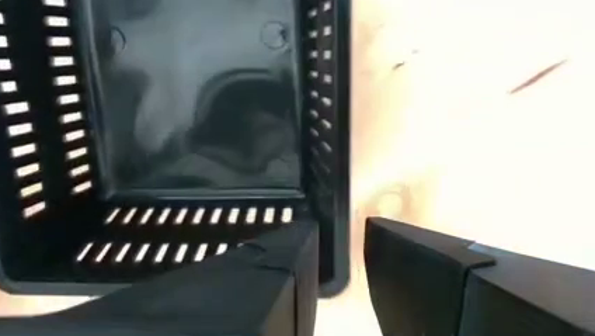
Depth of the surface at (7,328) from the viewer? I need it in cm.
3.7 cm
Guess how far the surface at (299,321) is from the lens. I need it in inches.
2.6 in
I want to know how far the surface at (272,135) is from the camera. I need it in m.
0.183 m
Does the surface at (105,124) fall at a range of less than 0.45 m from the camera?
yes
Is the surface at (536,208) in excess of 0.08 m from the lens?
yes
